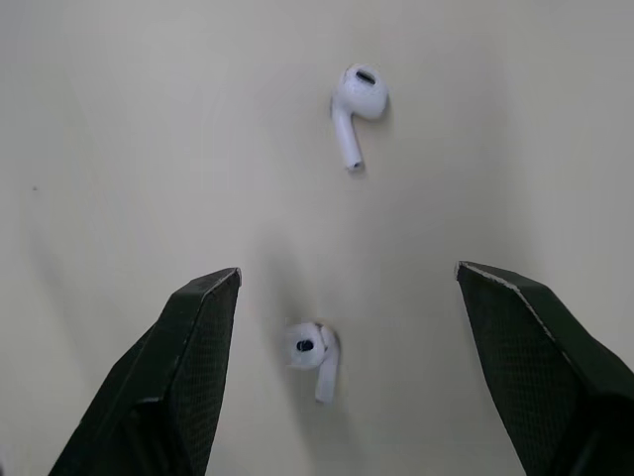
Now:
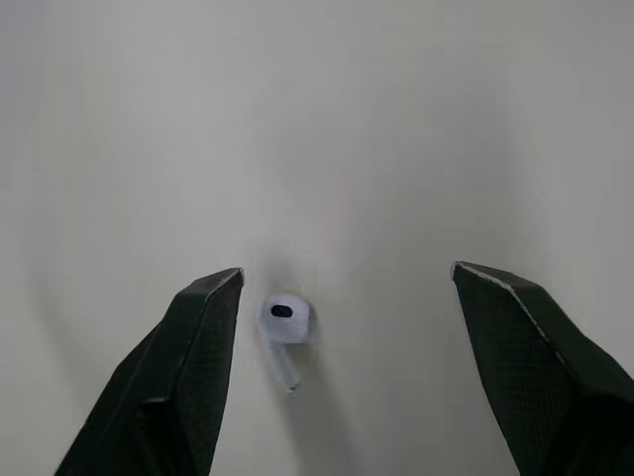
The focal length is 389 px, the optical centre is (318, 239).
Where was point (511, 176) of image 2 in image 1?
[465, 148]
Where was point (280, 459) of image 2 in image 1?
[257, 392]
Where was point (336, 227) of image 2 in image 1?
[307, 191]
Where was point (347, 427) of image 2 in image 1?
[315, 367]
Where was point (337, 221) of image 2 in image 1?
[308, 186]
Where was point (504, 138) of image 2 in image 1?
[461, 113]
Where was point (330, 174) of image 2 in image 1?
[303, 143]
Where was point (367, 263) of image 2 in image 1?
[334, 224]
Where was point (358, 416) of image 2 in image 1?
[324, 357]
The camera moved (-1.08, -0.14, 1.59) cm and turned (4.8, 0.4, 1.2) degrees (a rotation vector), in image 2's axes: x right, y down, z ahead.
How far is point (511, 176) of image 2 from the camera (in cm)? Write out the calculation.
Match in image 1: (465, 148)
Lens distortion: small
Corrected for the turn = (465, 148) rotated by (-4.8, -0.4, -1.2) degrees = (458, 179)
Disparity in x = 458 - 511 = -53 px
Pixels from centre = 458 - 318 = 140 px
Depth = (focal length * move right - pixels from centre * move ahead) / disparity = (389 * (-1.08) - 140 * 1.59) / (-53) = (-420.12 - 222.6) / (-53) = -642.72 / (-53) = 12.1 cm
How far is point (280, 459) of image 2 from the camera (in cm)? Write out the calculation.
Match in image 1: (257, 392)
Lens distortion: small
Corrected for the turn = (257, 392) rotated by (-4.8, -0.4, -1.2) degrees = (256, 433)
Disparity in y = 433 - 459 = -26 px
Pixels from centre = 433 - 239 = 194 px
Depth = (focal length * move down - pixels from centre * move ahead) / disparity = (389 * (-0.14) - 194 * 1.59) / (-26) = (-54.46 - 308.46) / (-26) = -362.92 / (-26) = 14.0 cm
